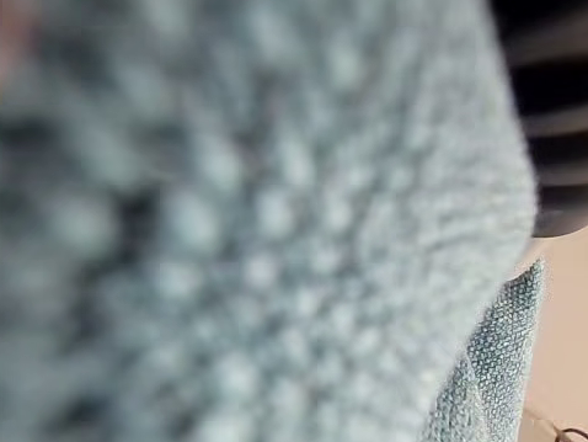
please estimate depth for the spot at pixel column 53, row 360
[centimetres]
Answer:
5.3
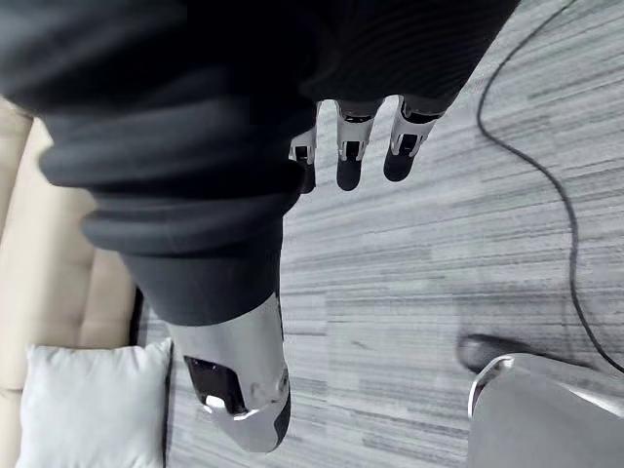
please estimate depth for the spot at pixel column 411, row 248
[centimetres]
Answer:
61.9
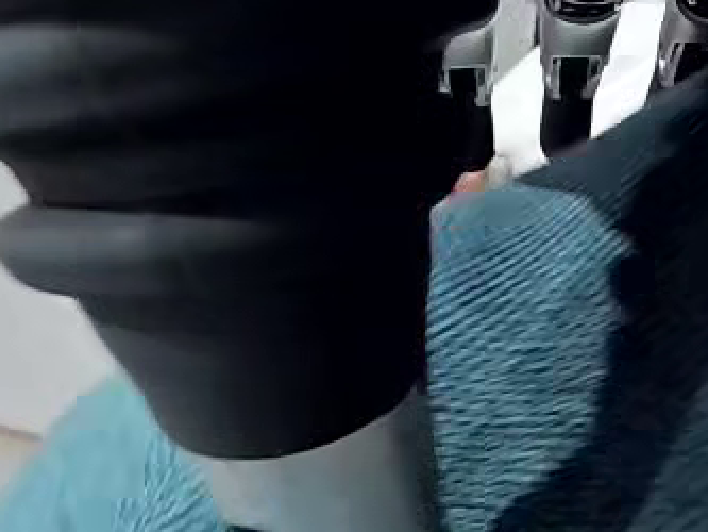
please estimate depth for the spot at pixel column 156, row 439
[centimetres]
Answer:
13.4
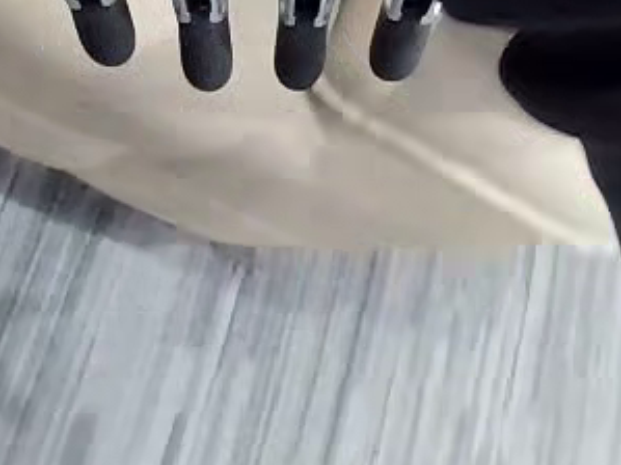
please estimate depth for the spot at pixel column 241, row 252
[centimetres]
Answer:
84.5
